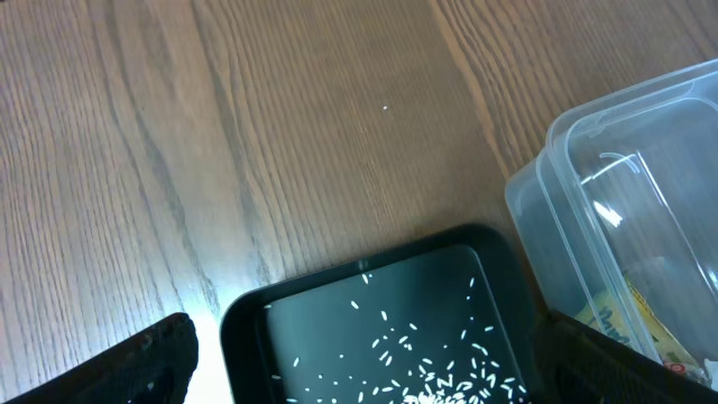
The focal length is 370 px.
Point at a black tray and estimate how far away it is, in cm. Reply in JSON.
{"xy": [295, 320], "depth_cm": 25.7}
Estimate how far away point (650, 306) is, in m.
0.257
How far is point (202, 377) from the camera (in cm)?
25.2
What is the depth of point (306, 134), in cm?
28.5
